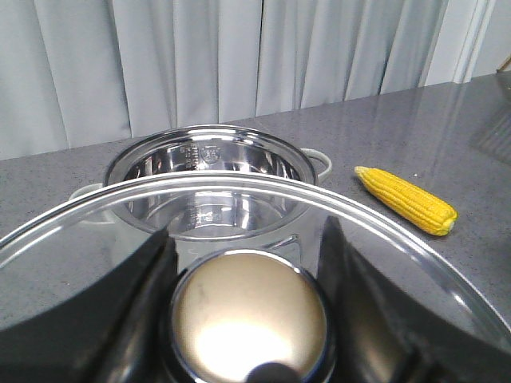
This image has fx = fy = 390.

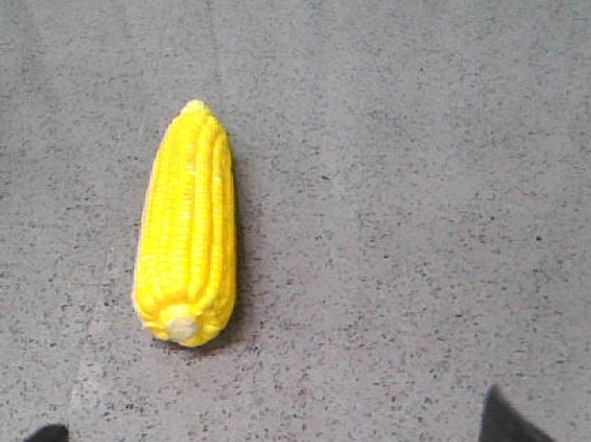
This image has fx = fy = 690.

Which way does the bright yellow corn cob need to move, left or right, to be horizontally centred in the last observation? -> right
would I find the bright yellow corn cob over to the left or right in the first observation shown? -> right
